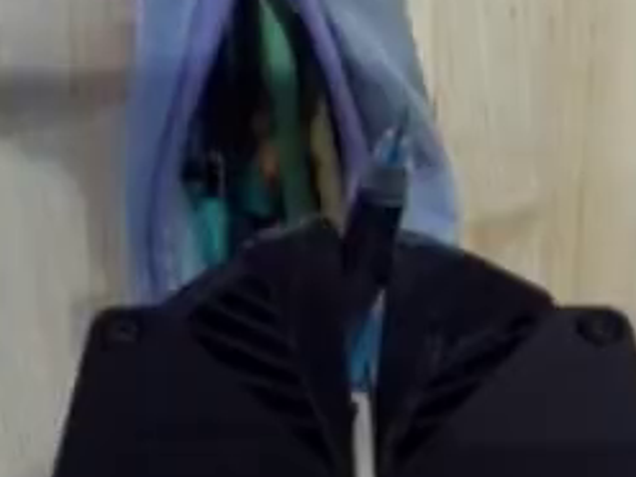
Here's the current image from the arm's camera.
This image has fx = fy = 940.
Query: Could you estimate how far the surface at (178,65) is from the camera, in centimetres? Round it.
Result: Close to 26 cm.
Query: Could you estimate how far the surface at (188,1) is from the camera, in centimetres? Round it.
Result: Close to 25 cm.
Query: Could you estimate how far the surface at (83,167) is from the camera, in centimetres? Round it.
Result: Close to 34 cm.
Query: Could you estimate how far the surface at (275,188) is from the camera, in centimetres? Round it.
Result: Close to 32 cm.
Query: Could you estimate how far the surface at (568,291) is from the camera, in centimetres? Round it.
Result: Close to 40 cm.
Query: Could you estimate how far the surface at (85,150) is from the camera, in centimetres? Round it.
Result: Close to 34 cm.
